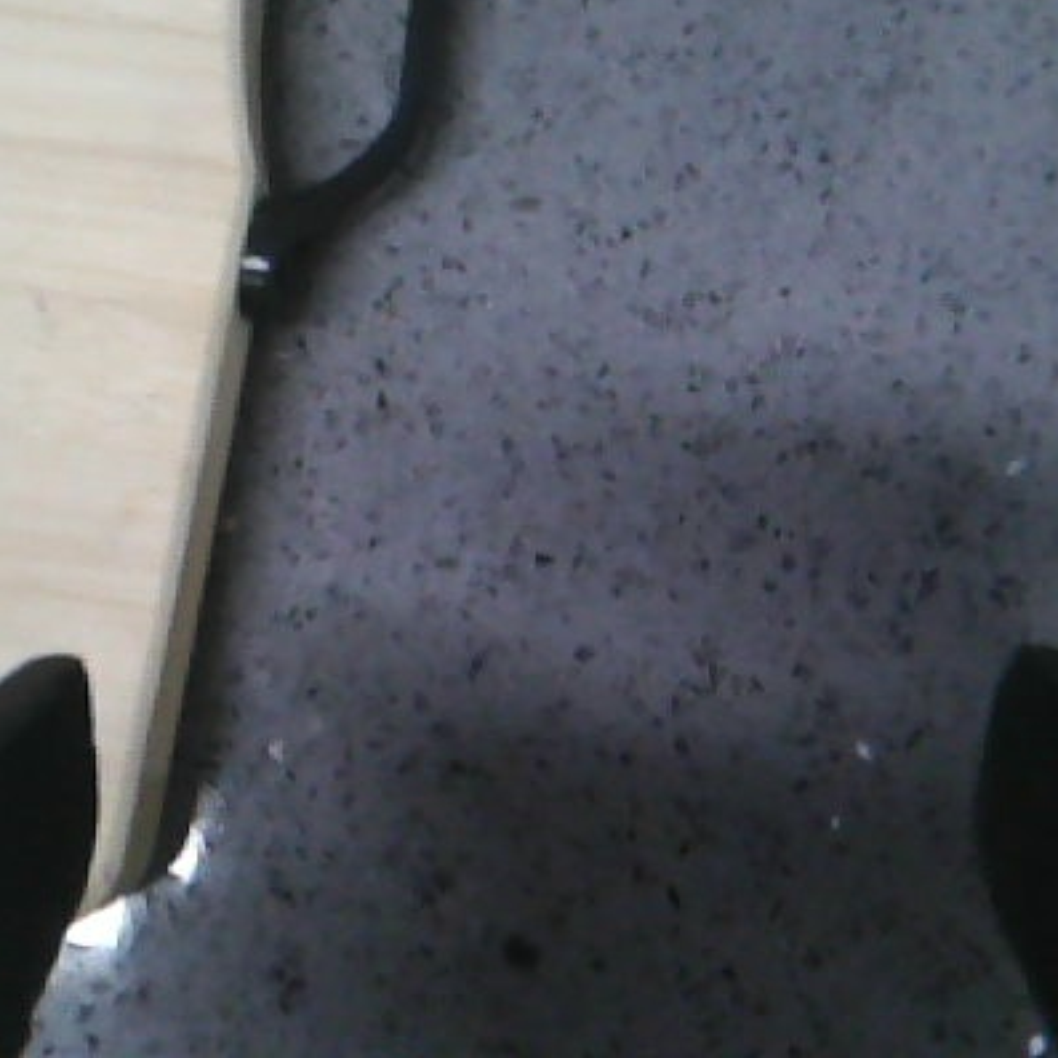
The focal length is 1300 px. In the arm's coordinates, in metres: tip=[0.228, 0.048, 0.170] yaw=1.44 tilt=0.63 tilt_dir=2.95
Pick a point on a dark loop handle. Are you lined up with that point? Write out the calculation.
Dark loop handle: at (289, 219)
Going straight down, the gripper lands at: (549, 745)
Offset right in the picture ~ -0.033 m
Offset up in the picture ~ 0.069 m
Picture right, in the arm's axes = (cos(yaw), sin(yaw)) = (cos(1.44), sin(1.44)) = (0.130, 0.991)
Picture up, in the arm's axes = (-sin(yaw), cos(yaw)) = (-0.991, 0.130)
Move = offset right * picture right + offset up * picture up = -0.033 * (0.130, 0.991) + 0.069 * (-0.991, 0.130) = (-0.073, -0.024) m
New position = tip + move = (0.228, 0.048) + (-0.073, -0.024) = (0.155, 0.024) m
Length of the move = sqrt((-0.073)**2 + (-0.024)**2) = 0.077 m
Lined up (within 0.02 m)? 0.077 >= 0.02, so no
